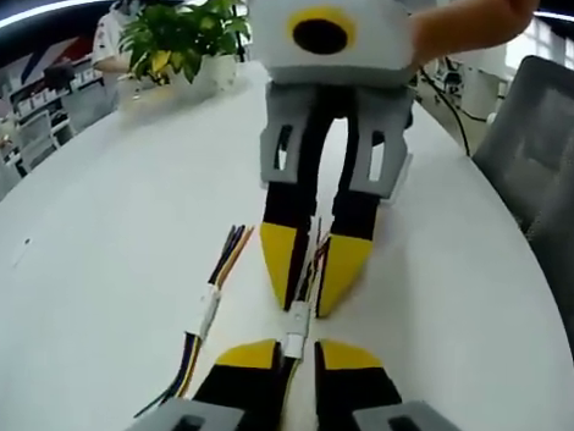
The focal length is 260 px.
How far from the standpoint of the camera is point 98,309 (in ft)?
0.483

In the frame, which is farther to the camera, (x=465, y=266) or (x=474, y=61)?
(x=474, y=61)

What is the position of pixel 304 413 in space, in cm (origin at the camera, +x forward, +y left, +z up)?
(9.4, -0.7, -9.3)

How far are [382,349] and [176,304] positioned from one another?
128 millimetres

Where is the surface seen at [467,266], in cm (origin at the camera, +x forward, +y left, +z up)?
(14.5, -12.6, -3.6)

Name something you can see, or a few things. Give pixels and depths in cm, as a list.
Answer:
- white table [84, 272]: 17.7 cm
- potted plant [185, 40]: 48.1 cm

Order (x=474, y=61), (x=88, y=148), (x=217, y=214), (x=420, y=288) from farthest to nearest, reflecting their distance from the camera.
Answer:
(x=474, y=61), (x=88, y=148), (x=217, y=214), (x=420, y=288)

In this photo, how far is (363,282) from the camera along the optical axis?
0.151m

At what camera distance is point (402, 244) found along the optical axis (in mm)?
171

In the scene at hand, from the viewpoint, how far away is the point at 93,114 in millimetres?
1781

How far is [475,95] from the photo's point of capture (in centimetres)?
238.1

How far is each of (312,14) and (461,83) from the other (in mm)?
4171

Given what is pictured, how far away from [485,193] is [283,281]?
0.737 ft

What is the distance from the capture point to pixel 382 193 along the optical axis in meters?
0.119

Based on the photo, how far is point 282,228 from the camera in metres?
0.132

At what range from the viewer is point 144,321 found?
141 mm

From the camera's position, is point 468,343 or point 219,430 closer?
point 219,430

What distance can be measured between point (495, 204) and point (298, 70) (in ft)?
0.724
